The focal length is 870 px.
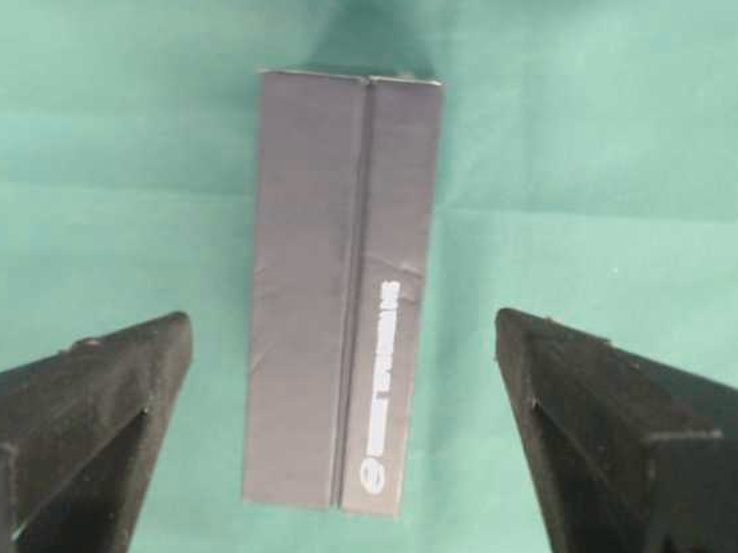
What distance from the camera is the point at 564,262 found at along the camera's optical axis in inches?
14.03

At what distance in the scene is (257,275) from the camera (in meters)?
0.274

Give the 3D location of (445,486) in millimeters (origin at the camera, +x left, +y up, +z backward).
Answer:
(-34, -94, -385)

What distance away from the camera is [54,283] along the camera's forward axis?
370 millimetres

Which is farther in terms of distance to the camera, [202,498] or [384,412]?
[202,498]

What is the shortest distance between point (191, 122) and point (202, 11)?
0.141 feet

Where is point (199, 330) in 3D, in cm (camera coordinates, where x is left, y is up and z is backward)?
(7.3, -2.3, -37.2)

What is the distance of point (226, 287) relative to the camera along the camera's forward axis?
14.41 inches

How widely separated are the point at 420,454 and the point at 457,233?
101 millimetres

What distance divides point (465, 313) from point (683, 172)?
102mm

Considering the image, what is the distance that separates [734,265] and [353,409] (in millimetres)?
174

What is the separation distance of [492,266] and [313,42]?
11.5 centimetres

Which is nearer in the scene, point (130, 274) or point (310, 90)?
point (310, 90)

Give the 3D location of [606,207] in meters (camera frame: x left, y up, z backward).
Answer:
(-0.094, 0.027, -0.350)

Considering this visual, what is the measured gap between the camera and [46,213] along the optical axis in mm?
362

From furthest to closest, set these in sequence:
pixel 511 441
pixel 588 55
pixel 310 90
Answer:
pixel 511 441, pixel 588 55, pixel 310 90

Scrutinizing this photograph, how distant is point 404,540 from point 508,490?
2.08 inches

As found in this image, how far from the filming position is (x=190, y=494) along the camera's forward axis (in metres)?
0.392

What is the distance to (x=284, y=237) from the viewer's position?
0.270 m

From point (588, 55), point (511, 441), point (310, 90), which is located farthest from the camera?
point (511, 441)

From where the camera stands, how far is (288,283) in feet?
0.897

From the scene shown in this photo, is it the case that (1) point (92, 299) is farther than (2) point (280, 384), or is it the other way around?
(1) point (92, 299)

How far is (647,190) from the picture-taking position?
34.7 cm
